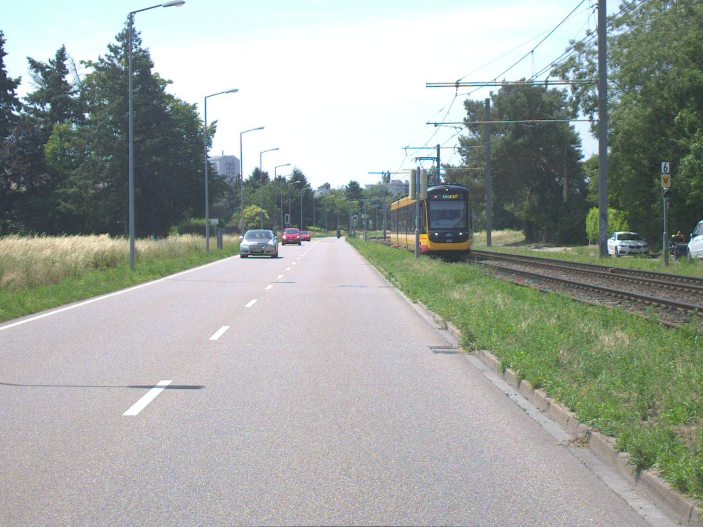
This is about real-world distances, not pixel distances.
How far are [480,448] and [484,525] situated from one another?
2.74m

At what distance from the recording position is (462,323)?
2379 centimetres

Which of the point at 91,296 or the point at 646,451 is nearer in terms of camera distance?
the point at 646,451

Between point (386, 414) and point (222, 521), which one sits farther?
point (386, 414)

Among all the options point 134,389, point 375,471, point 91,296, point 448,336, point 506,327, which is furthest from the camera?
point 91,296

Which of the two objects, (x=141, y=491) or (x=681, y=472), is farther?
(x=141, y=491)

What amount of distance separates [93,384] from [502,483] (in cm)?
680

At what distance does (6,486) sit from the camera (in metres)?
9.07

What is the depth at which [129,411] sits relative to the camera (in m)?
12.8

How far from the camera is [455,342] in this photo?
2073cm

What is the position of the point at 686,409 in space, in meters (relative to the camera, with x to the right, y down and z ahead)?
(2.37, 1.02, 10.64)

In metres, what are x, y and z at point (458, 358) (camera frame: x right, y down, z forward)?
(1.32, 1.15, 18.42)

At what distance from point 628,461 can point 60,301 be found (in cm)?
2152

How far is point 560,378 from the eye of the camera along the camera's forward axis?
542 inches

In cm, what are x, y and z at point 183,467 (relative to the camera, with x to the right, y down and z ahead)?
(-109, 131, 974)

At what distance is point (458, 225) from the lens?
71.4 meters

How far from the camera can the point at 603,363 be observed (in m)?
13.4

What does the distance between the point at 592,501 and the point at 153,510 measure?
8.20 feet

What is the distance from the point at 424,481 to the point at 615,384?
3.02 metres

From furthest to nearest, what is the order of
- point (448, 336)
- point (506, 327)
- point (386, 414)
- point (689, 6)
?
point (689, 6) > point (448, 336) > point (506, 327) > point (386, 414)

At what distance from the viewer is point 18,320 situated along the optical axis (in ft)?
81.5

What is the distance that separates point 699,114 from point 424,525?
66531 mm

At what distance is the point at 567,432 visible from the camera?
1165 cm
